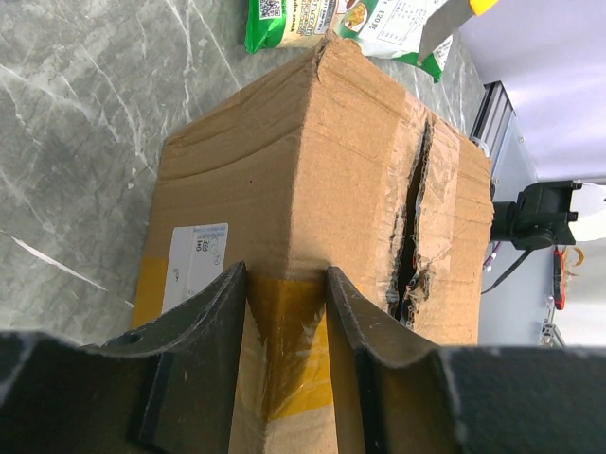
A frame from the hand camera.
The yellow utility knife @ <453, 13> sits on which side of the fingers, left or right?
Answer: right
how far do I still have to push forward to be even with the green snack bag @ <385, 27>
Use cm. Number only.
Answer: 30.0
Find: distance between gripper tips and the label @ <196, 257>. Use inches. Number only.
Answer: 2.4
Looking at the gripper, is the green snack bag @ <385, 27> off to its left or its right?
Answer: right
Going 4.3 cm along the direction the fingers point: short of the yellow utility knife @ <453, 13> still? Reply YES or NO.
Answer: YES
